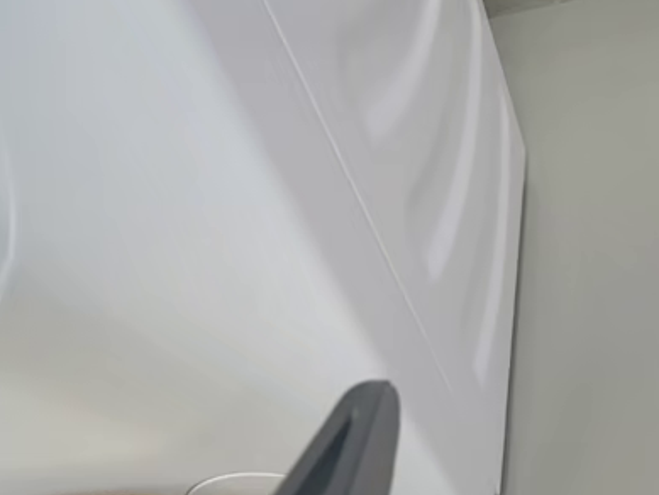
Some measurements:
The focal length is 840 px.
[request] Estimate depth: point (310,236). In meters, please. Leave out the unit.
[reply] 0.337
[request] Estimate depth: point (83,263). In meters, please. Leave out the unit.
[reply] 0.372
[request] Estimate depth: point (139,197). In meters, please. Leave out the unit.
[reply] 0.339
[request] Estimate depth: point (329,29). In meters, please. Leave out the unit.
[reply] 0.372
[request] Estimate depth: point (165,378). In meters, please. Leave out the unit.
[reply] 0.417
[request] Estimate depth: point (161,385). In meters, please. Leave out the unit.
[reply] 0.421
